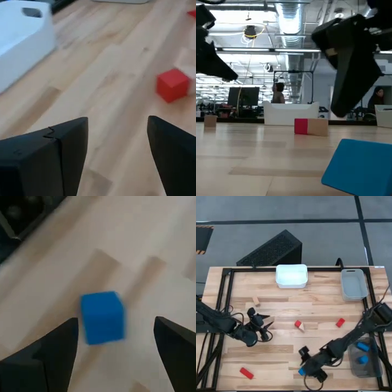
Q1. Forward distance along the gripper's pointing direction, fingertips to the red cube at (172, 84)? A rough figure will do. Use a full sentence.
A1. The fingertips would draw level with the red cube at (172, 84) after a forward move of 13 centimeters.

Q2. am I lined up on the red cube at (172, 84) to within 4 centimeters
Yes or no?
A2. no

